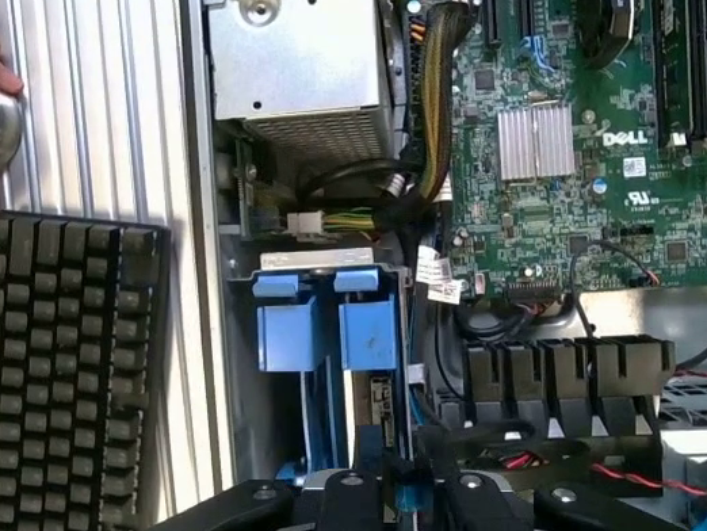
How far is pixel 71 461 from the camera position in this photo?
1.187ft

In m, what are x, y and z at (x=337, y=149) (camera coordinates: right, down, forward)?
(-0.008, -0.057, 0.267)

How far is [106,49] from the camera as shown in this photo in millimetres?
388

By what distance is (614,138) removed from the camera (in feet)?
1.075

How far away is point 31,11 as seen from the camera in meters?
0.394

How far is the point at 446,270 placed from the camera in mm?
280

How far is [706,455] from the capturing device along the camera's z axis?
24.7 cm

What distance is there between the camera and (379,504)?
0.312 feet

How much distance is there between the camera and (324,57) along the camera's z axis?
19.9 cm

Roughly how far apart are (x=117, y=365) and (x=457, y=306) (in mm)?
227

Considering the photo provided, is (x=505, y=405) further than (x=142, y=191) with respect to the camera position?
No

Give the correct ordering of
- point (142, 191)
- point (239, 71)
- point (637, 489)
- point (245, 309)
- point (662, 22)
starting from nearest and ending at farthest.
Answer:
point (239, 71)
point (245, 309)
point (637, 489)
point (662, 22)
point (142, 191)

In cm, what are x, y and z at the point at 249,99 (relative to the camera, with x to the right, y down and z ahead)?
(-3.9, -6.2, 20.2)

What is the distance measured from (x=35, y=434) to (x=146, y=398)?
8.2cm

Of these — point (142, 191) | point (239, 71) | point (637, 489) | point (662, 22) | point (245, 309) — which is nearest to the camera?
point (239, 71)

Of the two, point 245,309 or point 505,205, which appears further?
point 505,205

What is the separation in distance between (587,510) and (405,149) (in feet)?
0.786

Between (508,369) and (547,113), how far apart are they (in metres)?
0.161

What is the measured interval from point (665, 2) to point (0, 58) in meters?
0.451

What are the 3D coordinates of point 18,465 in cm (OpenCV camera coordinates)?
(-23.2, 13.8, 36.4)

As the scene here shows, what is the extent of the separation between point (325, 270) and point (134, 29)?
282 mm

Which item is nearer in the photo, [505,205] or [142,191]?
[505,205]

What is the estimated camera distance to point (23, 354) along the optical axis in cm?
36.1
